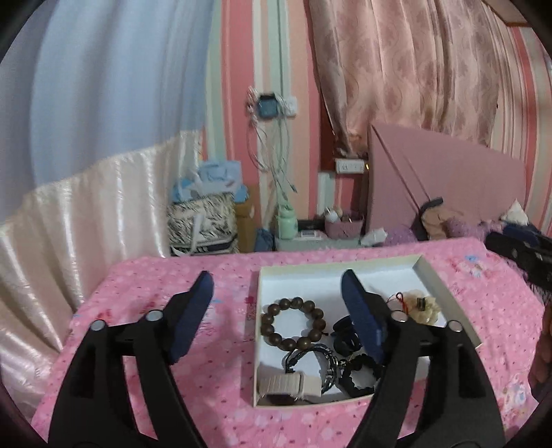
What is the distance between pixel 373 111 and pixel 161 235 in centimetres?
101.3

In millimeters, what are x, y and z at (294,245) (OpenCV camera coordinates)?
(88, 120, 1014)

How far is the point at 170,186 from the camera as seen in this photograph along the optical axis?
2.134 feet

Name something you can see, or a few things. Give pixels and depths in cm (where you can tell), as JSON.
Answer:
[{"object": "bead bracelet", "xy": [293, 324]}, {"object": "white tray", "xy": [445, 293], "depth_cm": 27.2}]

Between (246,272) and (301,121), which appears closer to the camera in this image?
(246,272)

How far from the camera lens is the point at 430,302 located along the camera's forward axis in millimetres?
262

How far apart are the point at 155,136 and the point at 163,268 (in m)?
0.304

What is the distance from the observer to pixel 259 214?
1.098 m

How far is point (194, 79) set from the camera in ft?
2.405

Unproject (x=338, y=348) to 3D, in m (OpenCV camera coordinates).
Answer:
(0.080, 0.163, 0.228)

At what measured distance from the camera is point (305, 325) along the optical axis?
286mm

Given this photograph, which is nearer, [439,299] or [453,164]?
[439,299]

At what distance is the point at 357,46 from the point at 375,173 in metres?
0.623

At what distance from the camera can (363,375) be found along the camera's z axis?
20.0 cm

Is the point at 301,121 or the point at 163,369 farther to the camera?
the point at 301,121

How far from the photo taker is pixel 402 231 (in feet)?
3.084

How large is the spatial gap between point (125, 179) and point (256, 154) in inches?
26.10

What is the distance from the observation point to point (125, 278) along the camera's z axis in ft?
1.164
